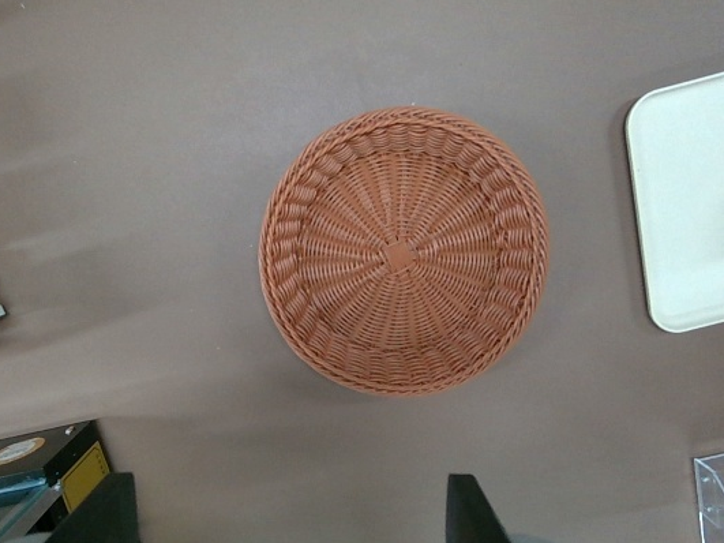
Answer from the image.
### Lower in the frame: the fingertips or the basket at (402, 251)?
the fingertips

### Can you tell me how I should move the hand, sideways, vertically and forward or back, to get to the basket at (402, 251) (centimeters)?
right by 8.8, up by 4.9, forward by 42.4

